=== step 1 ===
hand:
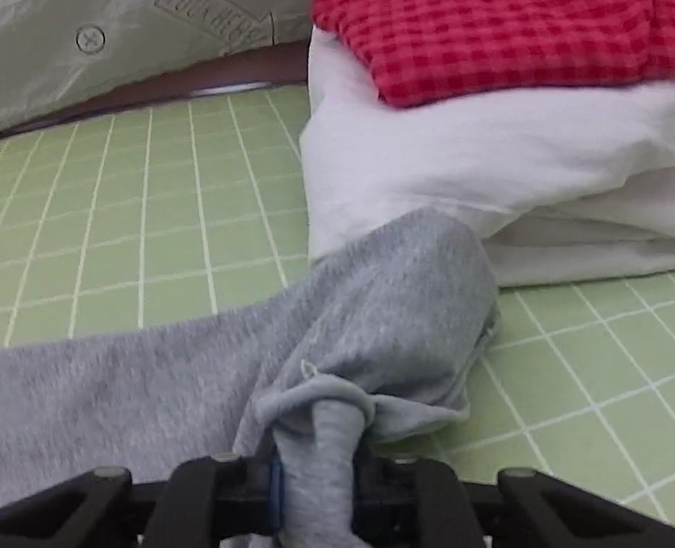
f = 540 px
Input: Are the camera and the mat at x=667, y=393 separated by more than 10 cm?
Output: Yep
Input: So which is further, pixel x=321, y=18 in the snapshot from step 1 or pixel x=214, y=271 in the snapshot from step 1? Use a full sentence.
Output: Comparing pixel x=214, y=271 in the snapshot from step 1 and pixel x=321, y=18 in the snapshot from step 1, the more distant object is pixel x=321, y=18 in the snapshot from step 1.
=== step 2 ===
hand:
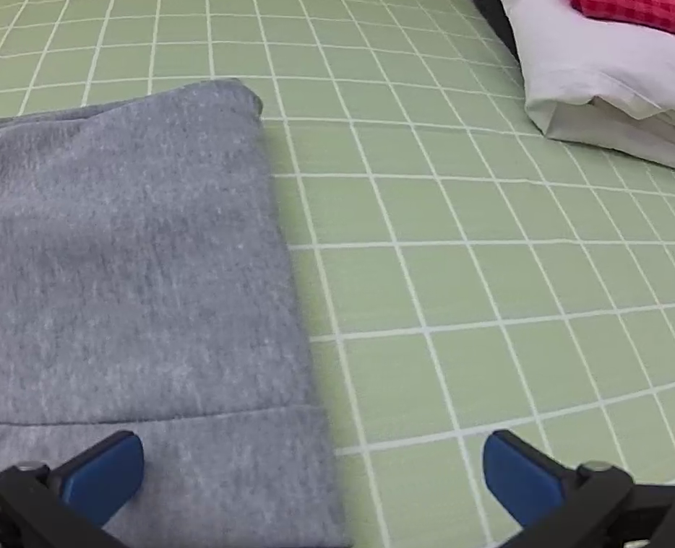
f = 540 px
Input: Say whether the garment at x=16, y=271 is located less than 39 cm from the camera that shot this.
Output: Yep
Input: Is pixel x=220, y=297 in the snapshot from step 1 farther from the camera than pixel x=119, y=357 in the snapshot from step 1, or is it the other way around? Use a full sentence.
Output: Measured from the camera, the farther of pixel x=220, y=297 in the snapshot from step 1 and pixel x=119, y=357 in the snapshot from step 1 is pixel x=220, y=297 in the snapshot from step 1.
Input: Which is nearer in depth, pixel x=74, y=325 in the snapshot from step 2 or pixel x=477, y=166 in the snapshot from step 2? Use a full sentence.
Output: Weighing pixel x=74, y=325 in the snapshot from step 2 against pixel x=477, y=166 in the snapshot from step 2 for camera distance, the nearer is pixel x=74, y=325 in the snapshot from step 2.
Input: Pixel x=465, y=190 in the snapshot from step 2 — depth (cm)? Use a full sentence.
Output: The distance between the lens and pixel x=465, y=190 in the snapshot from step 2 is 28.6 cm.
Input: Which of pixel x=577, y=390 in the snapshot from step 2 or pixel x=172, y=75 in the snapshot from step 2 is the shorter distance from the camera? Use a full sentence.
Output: Between pixel x=172, y=75 in the snapshot from step 2 and pixel x=577, y=390 in the snapshot from step 2, the nearer to the camera turns out to be pixel x=577, y=390 in the snapshot from step 2.
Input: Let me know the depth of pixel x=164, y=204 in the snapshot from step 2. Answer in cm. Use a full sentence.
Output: Seen from the camera, pixel x=164, y=204 in the snapshot from step 2 lies at a depth of 19.8 cm.
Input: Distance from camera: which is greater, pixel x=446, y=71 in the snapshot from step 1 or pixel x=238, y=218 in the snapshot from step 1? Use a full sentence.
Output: Ranking pixel x=446, y=71 in the snapshot from step 1 and pixel x=238, y=218 in the snapshot from step 1 by depth, the farther comes out as pixel x=238, y=218 in the snapshot from step 1.
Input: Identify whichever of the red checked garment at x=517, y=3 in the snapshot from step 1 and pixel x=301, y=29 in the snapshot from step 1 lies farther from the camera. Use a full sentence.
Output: From the camera's viewpoint, the farther of the red checked garment at x=517, y=3 in the snapshot from step 1 and pixel x=301, y=29 in the snapshot from step 1 is pixel x=301, y=29 in the snapshot from step 1.
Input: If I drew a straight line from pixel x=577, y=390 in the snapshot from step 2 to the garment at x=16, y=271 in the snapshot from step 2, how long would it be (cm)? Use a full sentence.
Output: Pixel x=577, y=390 in the snapshot from step 2 and the garment at x=16, y=271 in the snapshot from step 2 sit about 23.5 cm from each other.
